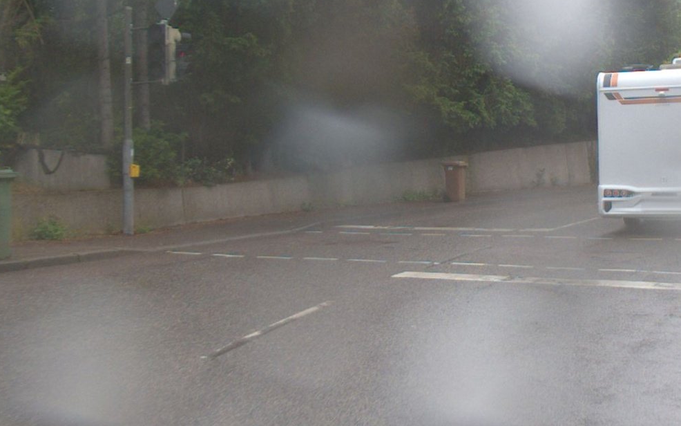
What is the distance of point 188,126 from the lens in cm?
2122

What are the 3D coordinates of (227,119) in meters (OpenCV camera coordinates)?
(-2.17, -1.73, 21.97)

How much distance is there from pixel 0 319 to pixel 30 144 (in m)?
9.00

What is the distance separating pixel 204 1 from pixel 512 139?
13154 mm

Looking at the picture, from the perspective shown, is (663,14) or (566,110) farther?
(663,14)

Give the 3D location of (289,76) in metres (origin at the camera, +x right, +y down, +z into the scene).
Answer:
(-0.98, -2.51, 21.70)

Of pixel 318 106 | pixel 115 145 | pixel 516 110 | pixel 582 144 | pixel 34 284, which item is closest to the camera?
pixel 34 284

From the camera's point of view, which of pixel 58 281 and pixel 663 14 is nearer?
pixel 58 281

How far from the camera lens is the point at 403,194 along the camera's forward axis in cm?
2744

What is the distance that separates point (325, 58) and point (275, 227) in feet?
15.3

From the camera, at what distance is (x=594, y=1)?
33.0 meters

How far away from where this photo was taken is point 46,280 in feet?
43.2

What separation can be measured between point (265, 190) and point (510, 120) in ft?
31.5

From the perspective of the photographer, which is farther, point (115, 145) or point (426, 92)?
point (426, 92)

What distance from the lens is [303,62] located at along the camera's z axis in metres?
22.6

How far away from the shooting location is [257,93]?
907 inches

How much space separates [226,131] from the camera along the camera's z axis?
21971 mm

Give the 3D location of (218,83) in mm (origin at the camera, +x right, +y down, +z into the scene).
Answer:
(-2282, -2336, 21392)

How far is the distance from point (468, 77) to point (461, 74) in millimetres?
485

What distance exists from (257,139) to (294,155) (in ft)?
7.94

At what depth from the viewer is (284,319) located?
9.97 metres

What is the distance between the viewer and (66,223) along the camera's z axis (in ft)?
57.6

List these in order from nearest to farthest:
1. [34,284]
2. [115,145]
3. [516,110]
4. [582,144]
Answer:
1. [34,284]
2. [115,145]
3. [516,110]
4. [582,144]
